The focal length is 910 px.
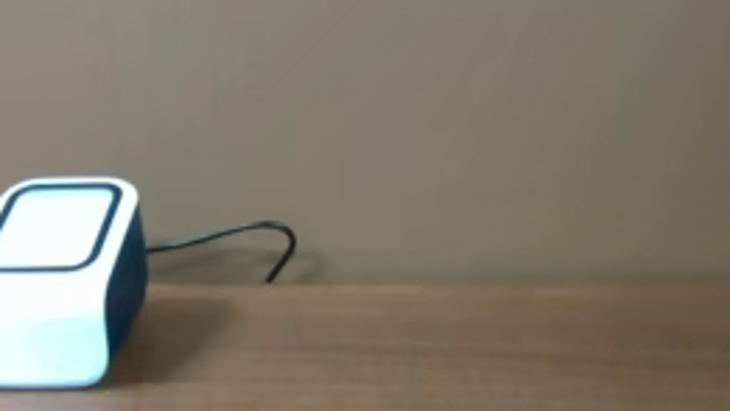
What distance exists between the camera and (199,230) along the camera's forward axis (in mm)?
645

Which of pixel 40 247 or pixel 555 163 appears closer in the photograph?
pixel 40 247

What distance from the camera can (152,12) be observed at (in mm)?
596

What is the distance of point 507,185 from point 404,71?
0.339 ft

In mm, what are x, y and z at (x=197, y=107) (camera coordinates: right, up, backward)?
(-109, 63, -615)

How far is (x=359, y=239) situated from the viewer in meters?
0.636

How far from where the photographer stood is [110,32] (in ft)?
1.977

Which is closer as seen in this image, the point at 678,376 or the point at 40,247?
the point at 678,376

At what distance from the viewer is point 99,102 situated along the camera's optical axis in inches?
24.39

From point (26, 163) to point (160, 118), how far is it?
10.2 centimetres

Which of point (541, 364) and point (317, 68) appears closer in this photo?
point (541, 364)

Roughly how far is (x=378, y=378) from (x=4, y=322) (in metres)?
0.206

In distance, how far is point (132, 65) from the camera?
1.999 feet

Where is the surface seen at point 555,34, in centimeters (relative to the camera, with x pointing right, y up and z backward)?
(12.0, 10.6, -57.8)

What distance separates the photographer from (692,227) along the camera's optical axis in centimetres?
61.4

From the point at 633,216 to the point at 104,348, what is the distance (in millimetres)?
352

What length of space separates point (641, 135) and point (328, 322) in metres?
0.238

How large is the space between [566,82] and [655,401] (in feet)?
0.718

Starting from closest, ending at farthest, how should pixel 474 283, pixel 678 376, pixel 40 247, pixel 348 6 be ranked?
pixel 678 376, pixel 40 247, pixel 348 6, pixel 474 283

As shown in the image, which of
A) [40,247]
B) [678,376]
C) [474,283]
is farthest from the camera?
[474,283]

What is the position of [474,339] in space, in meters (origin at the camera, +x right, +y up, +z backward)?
(0.067, -0.082, -0.546)

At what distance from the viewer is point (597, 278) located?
24.87 inches

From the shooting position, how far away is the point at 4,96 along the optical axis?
0.624m
